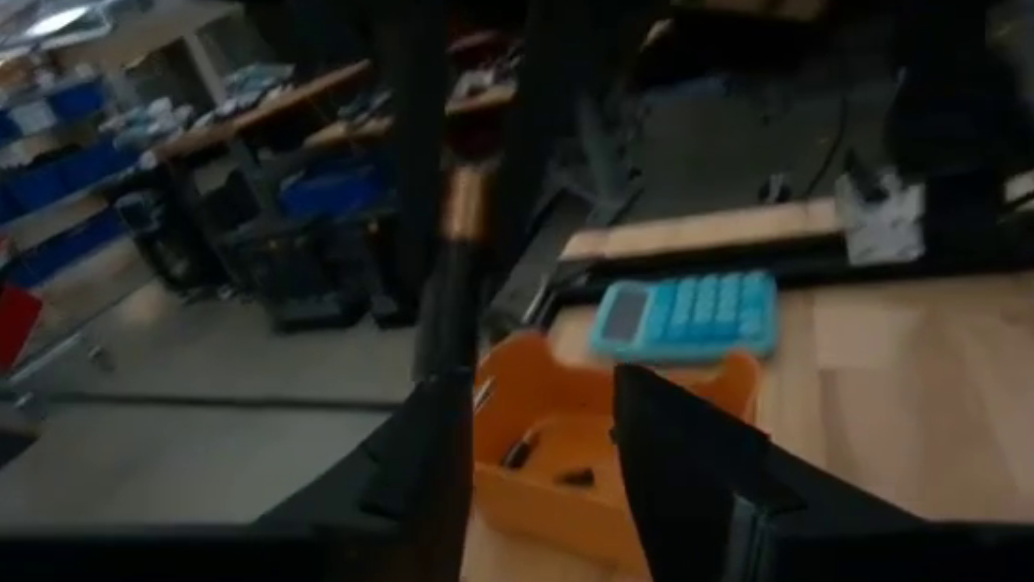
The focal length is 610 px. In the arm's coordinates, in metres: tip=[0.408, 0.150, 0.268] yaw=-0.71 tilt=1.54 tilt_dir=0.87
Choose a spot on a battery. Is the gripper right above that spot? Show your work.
Battery: pixel (473, 199)
Going straight down, the gripper lands: below the picture
Offset right in the picture ≈ -0.003 m
Offset up in the picture ≈ 0.036 m
Picture right, in the arm's axes = (cos(yaw), sin(yaw)) = (cos(-0.71), sin(-0.71)) = (0.758, -0.652)
Picture up, in the arm's axes = (-sin(yaw), cos(yaw)) = (0.652, 0.758)
Move = offset right × picture right + offset up × picture up = -0.003 × (0.758, -0.652) + 0.036 × (0.652, 0.758) = (0.021, 0.029) m
Target = tip + move = (0.408, 0.150) + (0.021, 0.029) = (0.429, 0.179) m
Distance to move = √(0.021² + 0.029²) = 0.036 m
Lined up (within 0.02 m)? 0.036 ≥ 0.02, so no
